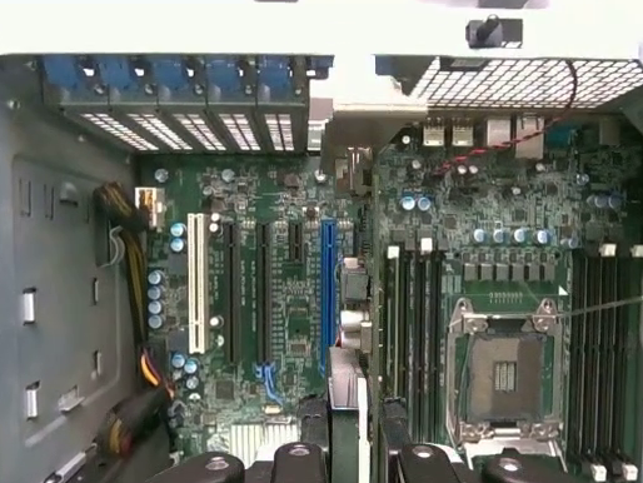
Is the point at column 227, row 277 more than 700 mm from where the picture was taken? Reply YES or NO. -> NO
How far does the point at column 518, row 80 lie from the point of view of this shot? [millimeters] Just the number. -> 235
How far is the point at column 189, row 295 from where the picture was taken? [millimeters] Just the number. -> 298
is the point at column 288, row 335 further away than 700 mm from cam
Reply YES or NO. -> NO
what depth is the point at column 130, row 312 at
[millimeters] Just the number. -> 303
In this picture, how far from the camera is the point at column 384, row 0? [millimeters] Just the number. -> 335
